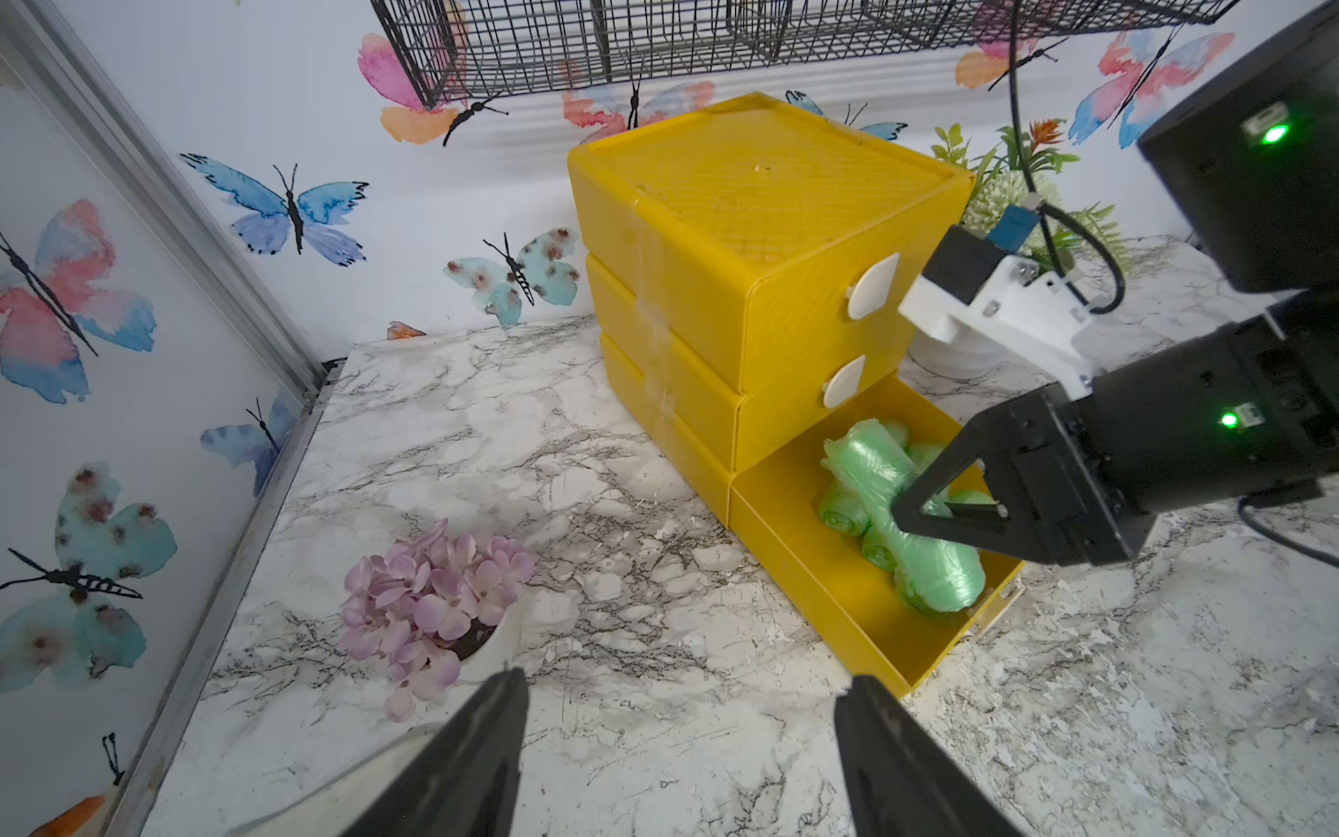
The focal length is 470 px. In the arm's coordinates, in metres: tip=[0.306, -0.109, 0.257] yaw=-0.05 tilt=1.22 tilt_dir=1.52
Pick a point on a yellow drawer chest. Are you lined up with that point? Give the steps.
Yellow drawer chest: pixel (761, 238)
Spot straight below the gripper: (683, 824)
Offset right in the picture ≈ 0.046 m
Offset up in the picture ≈ 0.212 m
Picture right, in the arm's axes = (cos(yaw), sin(yaw)) = (cos(-0.05), sin(-0.05)) = (0.999, -0.050)
Picture up, in the arm's axes = (-sin(yaw), cos(yaw)) = (0.050, 0.999)
Move = offset right × picture right + offset up × picture up = 0.046 × (0.999, -0.050) + 0.212 × (0.050, 0.999) = (0.057, 0.209) m
New position = tip + move = (0.306, -0.109) + (0.057, 0.209) = (0.363, 0.100) m
Distance to move = √(0.057² + 0.209²) = 0.217 m
Lined up (within 0.02 m)? 0.217 ≥ 0.02, so no
